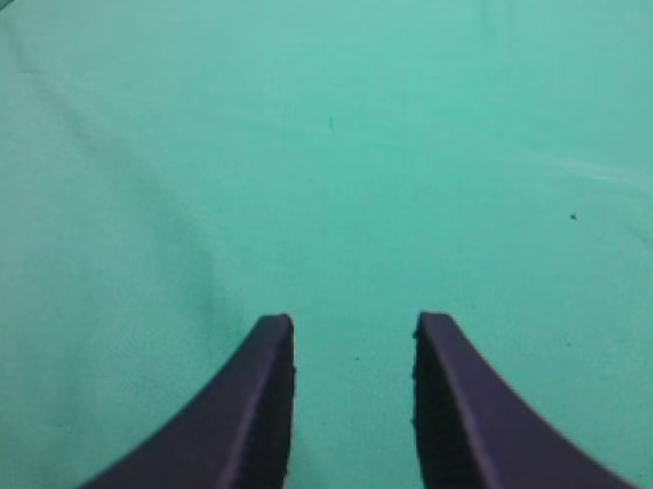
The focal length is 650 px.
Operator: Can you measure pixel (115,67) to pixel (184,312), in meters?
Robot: Best guess: 0.205 meters.
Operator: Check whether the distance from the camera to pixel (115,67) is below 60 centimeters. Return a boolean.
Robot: True
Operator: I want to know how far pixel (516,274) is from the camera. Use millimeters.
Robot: The depth is 312 millimeters.
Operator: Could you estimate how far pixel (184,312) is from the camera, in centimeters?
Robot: 28.8 centimeters, roughly.
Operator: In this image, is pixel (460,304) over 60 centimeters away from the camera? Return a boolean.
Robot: False
